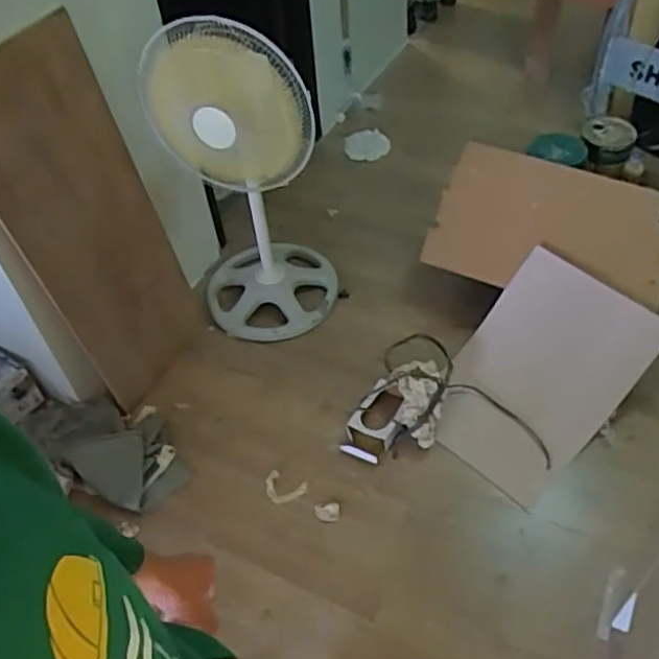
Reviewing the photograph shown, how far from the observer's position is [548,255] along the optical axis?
1.847 m

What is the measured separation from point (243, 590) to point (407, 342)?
0.843 metres

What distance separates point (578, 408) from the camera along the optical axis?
172.8cm

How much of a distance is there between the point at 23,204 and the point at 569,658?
1.543 metres

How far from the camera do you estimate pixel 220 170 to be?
66.66 inches

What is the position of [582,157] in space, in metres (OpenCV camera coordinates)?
(0.744, -0.507, 2.015)

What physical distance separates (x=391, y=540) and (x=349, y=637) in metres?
0.253

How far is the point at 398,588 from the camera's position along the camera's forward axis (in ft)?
5.027

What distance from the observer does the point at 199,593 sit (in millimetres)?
716

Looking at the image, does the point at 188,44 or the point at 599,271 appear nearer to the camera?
the point at 188,44

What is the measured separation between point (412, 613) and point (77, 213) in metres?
1.190

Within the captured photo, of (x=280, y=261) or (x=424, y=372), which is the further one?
(x=280, y=261)

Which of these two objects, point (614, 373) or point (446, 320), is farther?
point (446, 320)

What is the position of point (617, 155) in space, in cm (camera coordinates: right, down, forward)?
(88.8, -53.7, 210.7)

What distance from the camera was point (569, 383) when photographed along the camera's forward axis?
176.0 centimetres

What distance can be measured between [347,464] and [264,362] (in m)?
0.432

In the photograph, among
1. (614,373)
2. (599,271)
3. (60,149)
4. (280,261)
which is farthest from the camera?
(280,261)

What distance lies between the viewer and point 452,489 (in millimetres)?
1672

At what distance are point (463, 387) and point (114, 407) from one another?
0.959 metres

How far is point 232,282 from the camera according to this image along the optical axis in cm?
214.4

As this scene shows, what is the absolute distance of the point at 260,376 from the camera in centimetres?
196.2

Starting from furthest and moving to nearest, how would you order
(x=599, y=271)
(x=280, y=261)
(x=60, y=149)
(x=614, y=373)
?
(x=280, y=261) > (x=599, y=271) > (x=614, y=373) > (x=60, y=149)

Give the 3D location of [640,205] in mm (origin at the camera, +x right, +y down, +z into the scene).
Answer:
(871, -347, 1906)
